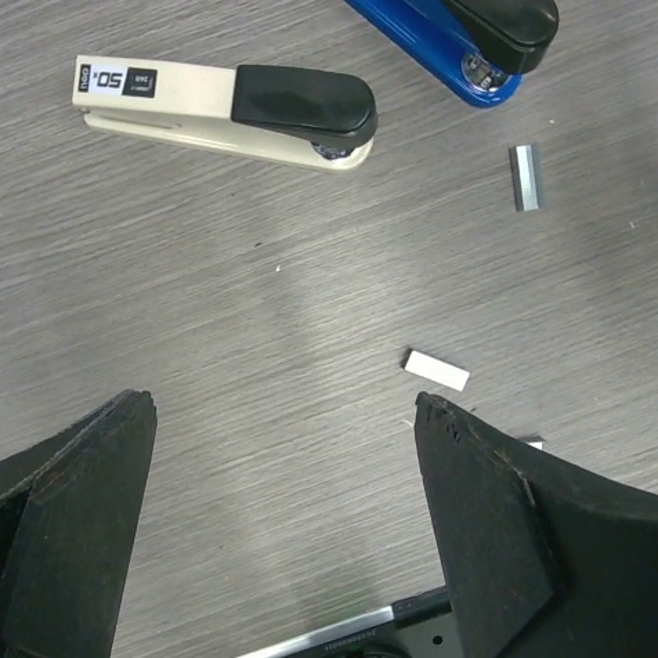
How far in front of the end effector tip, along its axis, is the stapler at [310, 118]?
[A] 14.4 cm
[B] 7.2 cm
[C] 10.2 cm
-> [A] 14.4 cm
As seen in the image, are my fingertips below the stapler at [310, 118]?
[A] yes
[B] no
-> [A] yes
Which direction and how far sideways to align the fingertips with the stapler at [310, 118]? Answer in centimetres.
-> Right 1.2 cm.
